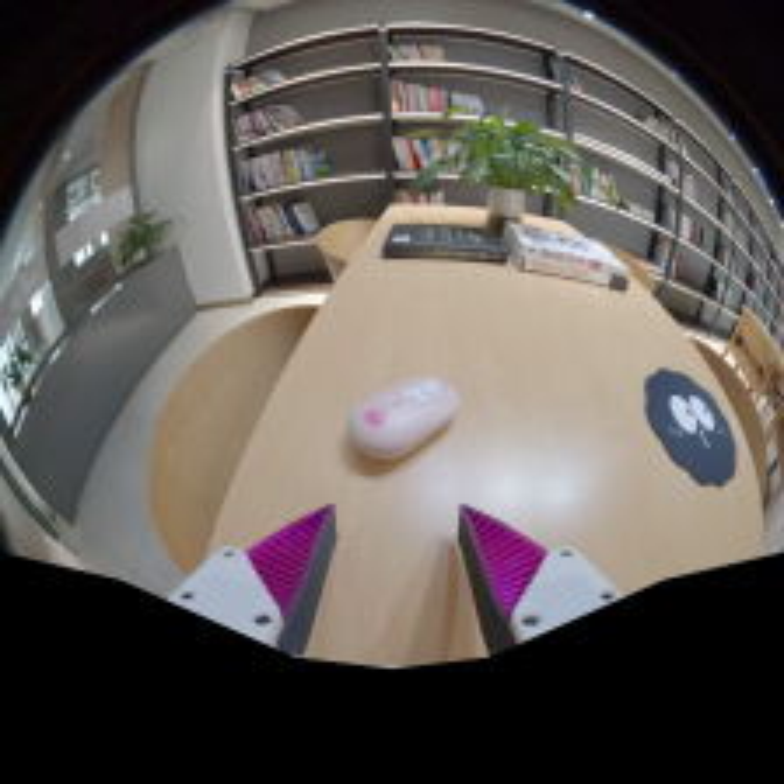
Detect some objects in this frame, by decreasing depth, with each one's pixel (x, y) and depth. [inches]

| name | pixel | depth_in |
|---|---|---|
| white book | [306, 215] | 73.4 |
| wooden chair | [337, 243] | 35.2 |
| wooden chair | [635, 267] | 27.9 |
| black book | [404, 239] | 22.3 |
| white book | [544, 250] | 19.3 |
| green potted plant | [516, 162] | 18.5 |
| wooden chair | [211, 414] | 15.7 |
| pink computer mouse | [400, 418] | 9.4 |

